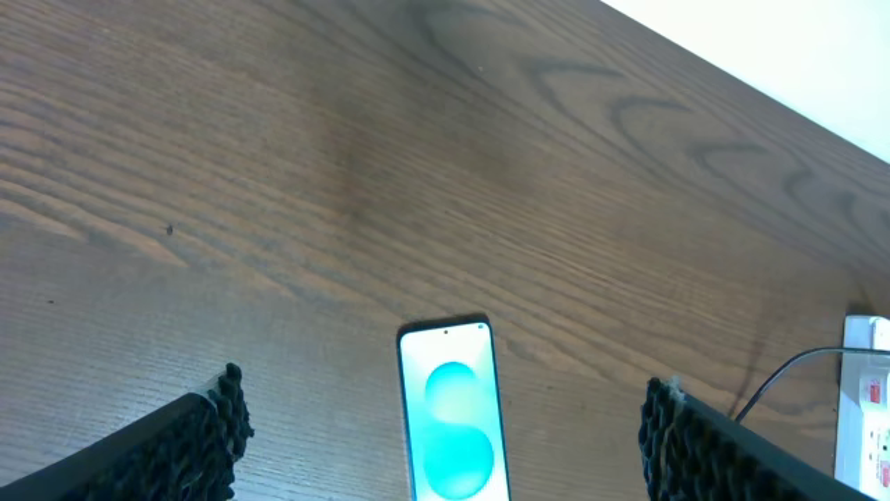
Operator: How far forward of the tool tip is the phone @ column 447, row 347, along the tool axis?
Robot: 20.4 centimeters
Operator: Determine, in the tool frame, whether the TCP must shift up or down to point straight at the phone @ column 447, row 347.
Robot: down
